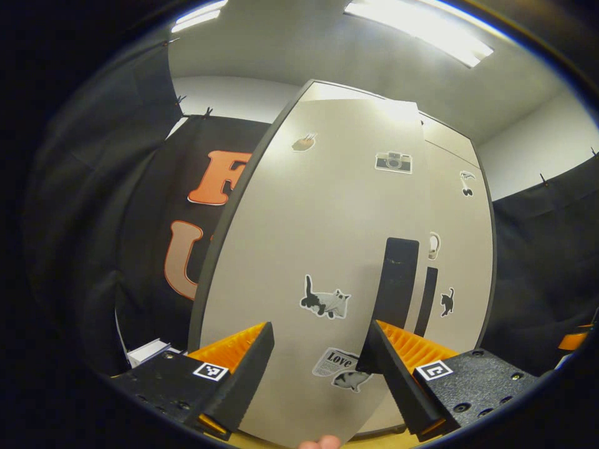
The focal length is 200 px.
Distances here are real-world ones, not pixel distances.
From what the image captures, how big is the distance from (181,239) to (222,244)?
560 millimetres

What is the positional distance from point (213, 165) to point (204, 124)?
346 millimetres

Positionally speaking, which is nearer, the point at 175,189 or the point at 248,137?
the point at 175,189

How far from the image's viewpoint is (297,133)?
29.8 cm

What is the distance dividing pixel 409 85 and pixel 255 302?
7.398ft

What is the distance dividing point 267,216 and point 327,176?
0.331ft

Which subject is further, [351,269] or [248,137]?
[248,137]

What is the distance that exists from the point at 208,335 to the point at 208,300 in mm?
58

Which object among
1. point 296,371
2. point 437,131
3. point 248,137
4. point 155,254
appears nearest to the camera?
point 296,371

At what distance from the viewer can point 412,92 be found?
1.326 m

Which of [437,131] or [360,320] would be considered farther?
[437,131]

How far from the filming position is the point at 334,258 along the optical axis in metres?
0.224

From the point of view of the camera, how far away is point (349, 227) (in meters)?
0.235

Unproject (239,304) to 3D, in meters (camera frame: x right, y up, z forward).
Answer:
(-0.074, -0.107, 0.213)

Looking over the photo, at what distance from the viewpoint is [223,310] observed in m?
0.211

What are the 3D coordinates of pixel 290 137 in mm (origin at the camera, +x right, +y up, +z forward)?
(-18, 159, 294)

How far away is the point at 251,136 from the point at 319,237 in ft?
2.705

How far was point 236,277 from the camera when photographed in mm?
223

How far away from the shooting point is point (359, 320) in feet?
0.640

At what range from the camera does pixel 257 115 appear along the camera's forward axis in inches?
41.85

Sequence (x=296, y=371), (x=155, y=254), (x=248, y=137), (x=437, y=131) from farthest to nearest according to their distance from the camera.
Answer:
1. (x=248, y=137)
2. (x=155, y=254)
3. (x=437, y=131)
4. (x=296, y=371)

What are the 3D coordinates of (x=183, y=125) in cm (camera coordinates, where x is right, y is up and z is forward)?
(-64.3, 59.2, 80.7)

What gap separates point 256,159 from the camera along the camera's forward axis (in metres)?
0.278
